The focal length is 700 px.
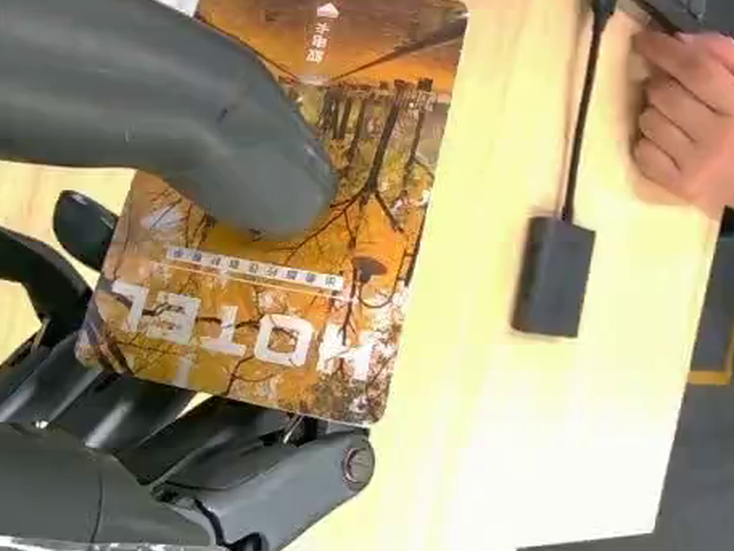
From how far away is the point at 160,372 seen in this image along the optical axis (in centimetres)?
11.7

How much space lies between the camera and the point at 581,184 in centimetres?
46.0

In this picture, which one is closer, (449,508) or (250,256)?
(250,256)

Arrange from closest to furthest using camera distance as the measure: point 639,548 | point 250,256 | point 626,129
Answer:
1. point 250,256
2. point 626,129
3. point 639,548

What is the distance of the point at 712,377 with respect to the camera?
2.35 m

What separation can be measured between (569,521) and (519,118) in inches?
11.23

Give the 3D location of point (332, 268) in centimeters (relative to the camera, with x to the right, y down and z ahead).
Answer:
(-0.6, -0.1, 11.9)

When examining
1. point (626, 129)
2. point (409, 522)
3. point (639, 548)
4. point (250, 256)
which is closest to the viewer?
point (250, 256)

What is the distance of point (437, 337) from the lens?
0.39 m

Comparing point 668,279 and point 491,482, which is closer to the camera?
point 491,482

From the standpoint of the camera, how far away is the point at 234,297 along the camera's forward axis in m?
0.12

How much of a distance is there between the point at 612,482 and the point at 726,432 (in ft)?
7.39

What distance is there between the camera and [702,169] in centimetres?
47.4

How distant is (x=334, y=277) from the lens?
0.12 meters

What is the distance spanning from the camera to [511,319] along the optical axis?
17.00 inches

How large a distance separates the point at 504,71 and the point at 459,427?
20.6cm

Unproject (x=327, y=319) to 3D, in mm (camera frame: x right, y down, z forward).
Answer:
(-7, 8, 117)

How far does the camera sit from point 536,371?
17.86 inches

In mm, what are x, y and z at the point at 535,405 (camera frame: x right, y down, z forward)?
(108, 85, 458)

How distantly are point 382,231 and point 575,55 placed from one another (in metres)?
0.37

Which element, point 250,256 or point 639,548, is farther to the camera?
point 639,548

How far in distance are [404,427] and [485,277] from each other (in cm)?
9.9

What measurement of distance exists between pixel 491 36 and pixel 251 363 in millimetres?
323
